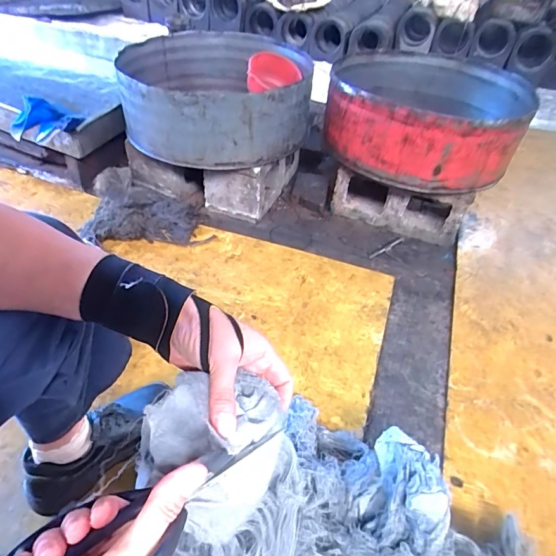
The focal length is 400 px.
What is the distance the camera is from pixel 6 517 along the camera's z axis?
631 mm

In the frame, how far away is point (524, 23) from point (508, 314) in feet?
6.842

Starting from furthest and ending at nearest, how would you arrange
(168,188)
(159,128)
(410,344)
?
(168,188)
(159,128)
(410,344)

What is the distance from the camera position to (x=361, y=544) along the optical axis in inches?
20.01

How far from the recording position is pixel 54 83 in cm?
159.1

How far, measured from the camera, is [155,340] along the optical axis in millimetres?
338

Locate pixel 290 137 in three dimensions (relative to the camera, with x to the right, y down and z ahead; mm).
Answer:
(36, -390, 1113)

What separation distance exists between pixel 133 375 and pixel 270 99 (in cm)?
71.9

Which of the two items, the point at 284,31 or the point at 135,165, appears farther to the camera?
the point at 284,31

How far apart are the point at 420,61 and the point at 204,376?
134.8cm

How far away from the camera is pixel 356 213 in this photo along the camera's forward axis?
4.022ft

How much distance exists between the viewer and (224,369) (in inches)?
12.30

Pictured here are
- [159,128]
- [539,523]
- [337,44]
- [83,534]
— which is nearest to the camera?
[83,534]

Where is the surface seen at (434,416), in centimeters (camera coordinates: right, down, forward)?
(31.1, 27.4, 79.5)

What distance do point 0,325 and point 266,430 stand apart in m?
0.239

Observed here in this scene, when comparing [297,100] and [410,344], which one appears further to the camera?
[297,100]

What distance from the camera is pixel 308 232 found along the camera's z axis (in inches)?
46.80

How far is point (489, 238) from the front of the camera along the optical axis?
1.200 metres

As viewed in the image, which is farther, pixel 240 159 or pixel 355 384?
pixel 240 159

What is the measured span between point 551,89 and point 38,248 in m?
2.565

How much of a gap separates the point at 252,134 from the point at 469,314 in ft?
2.333

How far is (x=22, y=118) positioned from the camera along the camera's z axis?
109.5 centimetres

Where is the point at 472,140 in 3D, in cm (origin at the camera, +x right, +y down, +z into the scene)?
(45.8, -32.5, 94.6)
